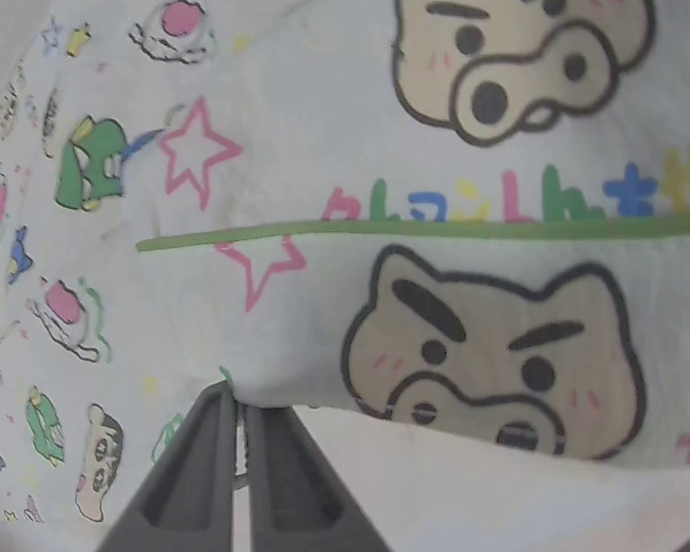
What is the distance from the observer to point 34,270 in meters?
0.181

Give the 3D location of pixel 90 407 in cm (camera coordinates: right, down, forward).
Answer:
(-10.2, 6.2, 13.9)

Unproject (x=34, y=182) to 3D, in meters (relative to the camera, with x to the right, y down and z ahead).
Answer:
(-0.194, -0.052, 0.183)

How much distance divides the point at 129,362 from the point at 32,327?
8.5 cm

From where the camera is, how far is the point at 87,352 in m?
0.138

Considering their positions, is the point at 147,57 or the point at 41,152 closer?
the point at 147,57

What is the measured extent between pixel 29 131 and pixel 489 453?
0.998 feet

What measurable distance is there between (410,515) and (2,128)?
346mm

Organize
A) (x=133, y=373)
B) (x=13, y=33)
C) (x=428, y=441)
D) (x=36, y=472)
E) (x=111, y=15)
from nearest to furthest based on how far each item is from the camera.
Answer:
(x=428, y=441), (x=133, y=373), (x=111, y=15), (x=36, y=472), (x=13, y=33)

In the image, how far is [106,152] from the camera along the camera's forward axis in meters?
0.146

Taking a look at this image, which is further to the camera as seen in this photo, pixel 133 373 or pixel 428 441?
pixel 133 373

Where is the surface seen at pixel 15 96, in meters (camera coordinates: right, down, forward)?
(-0.240, -0.125, 0.189)

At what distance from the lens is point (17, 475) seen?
0.184m

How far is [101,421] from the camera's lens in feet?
0.444

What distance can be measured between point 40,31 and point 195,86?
0.554ft

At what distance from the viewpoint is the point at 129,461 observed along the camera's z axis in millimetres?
126

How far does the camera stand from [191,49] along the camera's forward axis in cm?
13.8

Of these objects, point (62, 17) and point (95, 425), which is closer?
point (95, 425)

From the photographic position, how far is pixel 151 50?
0.471ft

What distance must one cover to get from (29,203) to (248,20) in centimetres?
18.9

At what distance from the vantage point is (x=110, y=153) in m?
0.147

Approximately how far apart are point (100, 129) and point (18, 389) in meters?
0.162

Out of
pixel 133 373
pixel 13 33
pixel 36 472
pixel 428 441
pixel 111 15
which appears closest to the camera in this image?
pixel 428 441
